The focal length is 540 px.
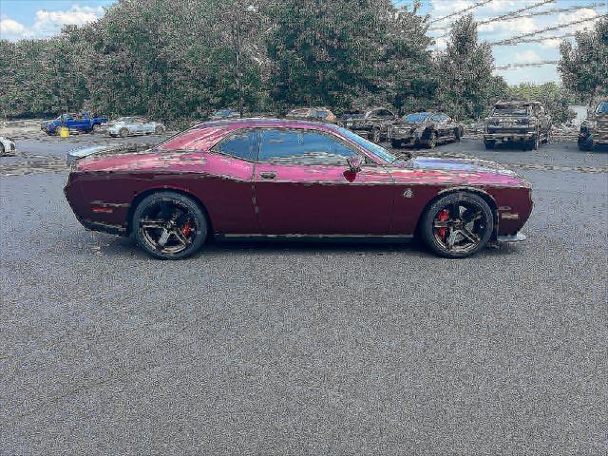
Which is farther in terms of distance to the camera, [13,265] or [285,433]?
[13,265]

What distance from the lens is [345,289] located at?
5004mm

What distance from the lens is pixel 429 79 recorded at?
3397 cm

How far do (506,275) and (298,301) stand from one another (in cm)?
219

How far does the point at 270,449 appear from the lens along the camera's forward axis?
2688 mm

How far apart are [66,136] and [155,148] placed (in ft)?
108

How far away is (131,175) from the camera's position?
5875 mm

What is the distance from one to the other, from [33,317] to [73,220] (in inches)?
162

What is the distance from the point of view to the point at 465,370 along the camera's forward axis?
11.3 feet

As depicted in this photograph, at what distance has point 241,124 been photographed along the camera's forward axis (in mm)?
6133

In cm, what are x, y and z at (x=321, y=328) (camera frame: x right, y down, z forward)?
(13, 77, 412)

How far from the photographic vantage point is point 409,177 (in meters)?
5.84

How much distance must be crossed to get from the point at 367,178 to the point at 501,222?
1582 mm

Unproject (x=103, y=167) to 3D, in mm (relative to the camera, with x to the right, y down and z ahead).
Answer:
(-2227, -669, 5961)

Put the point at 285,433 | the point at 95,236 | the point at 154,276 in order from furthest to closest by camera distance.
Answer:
the point at 95,236 → the point at 154,276 → the point at 285,433

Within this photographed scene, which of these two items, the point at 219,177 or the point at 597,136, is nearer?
the point at 219,177

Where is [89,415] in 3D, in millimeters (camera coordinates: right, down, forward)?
(-1187, 1040, 2980)

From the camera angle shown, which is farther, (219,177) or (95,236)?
(95,236)

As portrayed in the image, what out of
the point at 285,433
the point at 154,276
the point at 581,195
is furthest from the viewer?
the point at 581,195

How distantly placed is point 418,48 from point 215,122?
31136 mm

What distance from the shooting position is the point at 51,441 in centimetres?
276

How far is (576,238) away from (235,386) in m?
5.29

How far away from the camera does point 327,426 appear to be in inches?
113
